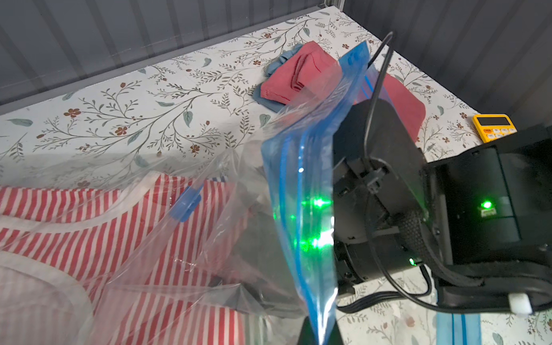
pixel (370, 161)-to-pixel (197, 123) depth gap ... 335 millimetres
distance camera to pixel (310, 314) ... 79 millimetres
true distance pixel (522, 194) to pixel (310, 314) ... 127 millimetres
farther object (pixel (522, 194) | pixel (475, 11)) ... pixel (475, 11)
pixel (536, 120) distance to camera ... 460 millimetres
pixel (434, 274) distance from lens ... 136 millimetres
